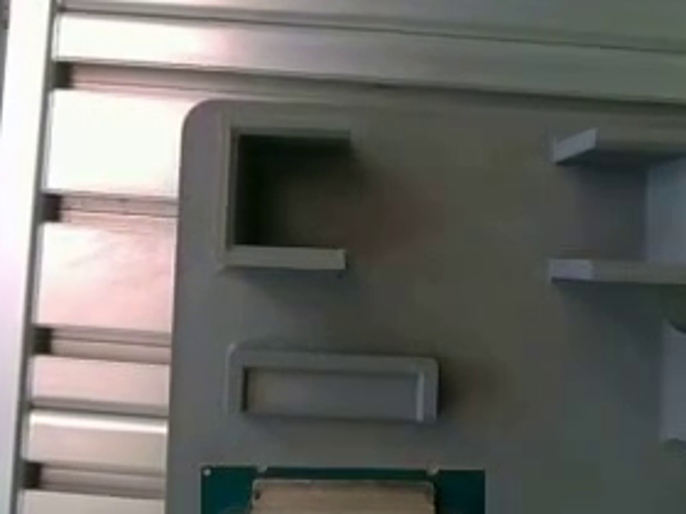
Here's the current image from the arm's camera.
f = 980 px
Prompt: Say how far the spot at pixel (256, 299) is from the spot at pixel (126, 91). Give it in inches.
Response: Approximately 2.9 in.

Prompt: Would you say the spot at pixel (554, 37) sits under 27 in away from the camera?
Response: Yes.

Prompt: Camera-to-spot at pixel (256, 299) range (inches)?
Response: Approximately 11.0 in.

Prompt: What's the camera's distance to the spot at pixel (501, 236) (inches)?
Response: Approximately 11.2 in.

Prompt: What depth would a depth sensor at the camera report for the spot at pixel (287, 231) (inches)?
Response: Approximately 11.1 in.

